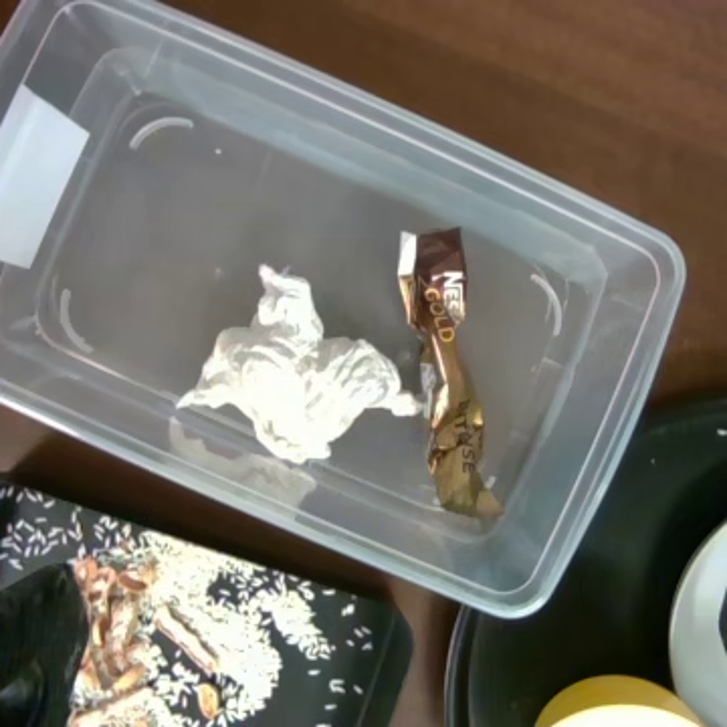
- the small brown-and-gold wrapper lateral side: Right.
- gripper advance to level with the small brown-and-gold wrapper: 10in.
